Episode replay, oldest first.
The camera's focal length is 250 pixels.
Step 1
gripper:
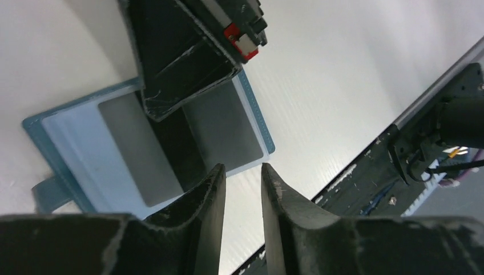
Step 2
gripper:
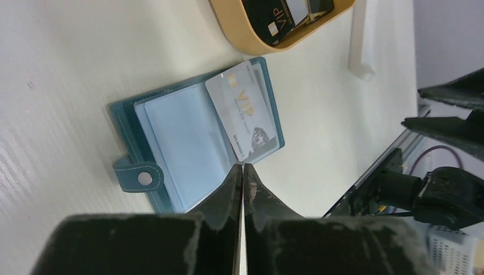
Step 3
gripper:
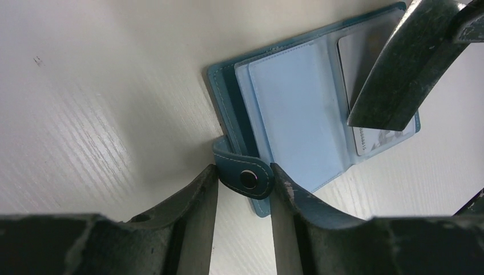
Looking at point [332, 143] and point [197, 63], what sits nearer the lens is point [197, 63].
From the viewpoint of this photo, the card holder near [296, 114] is 156 mm away.
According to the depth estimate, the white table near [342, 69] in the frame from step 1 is 259 mm from the camera.
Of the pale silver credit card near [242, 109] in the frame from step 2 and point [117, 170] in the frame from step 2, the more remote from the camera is the pale silver credit card near [242, 109] in the frame from step 2.
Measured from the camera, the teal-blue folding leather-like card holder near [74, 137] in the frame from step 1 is 165 mm away.
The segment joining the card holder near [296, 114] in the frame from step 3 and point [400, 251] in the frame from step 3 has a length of 130 mm.
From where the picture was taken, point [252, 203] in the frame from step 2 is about 86 mm away.
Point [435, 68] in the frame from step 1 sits 323 mm from the camera.
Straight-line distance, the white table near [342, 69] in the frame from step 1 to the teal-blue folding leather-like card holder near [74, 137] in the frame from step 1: 247 mm.
